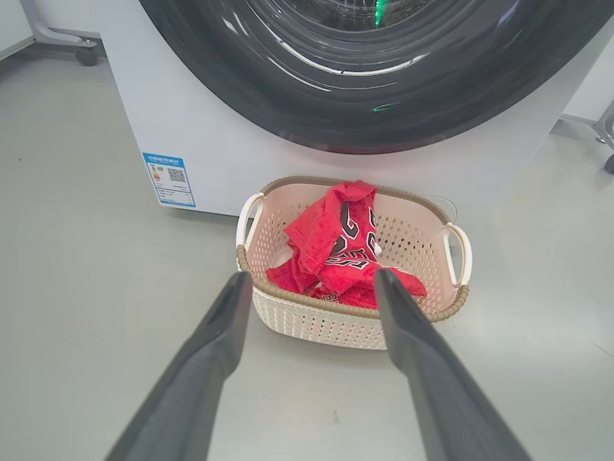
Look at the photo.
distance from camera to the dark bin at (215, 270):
not in this picture
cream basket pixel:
(308, 320)
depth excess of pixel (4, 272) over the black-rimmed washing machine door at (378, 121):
6.2 centimeters
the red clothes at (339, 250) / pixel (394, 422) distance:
24.2 centimeters
